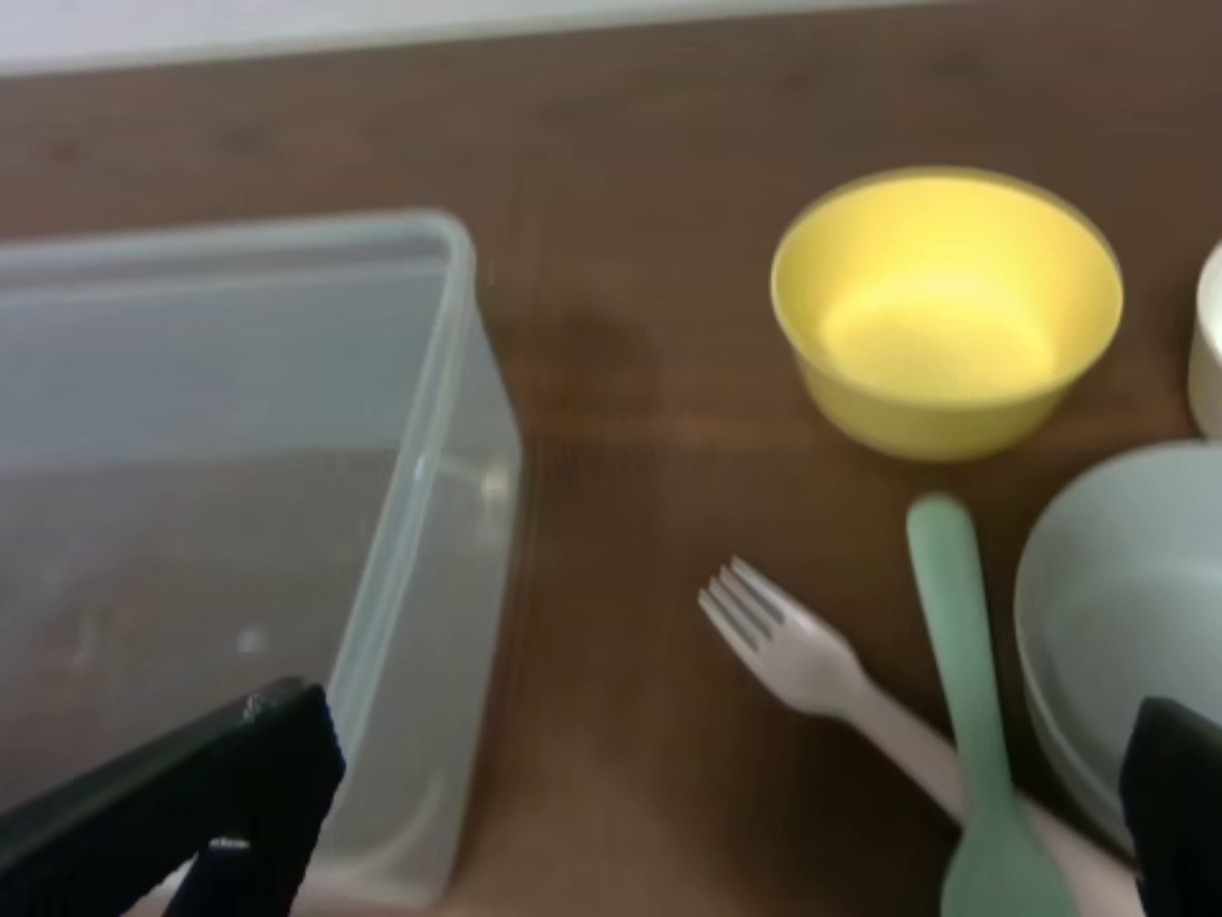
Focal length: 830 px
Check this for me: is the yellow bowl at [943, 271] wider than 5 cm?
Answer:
yes
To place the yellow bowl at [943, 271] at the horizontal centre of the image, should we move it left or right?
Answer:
left
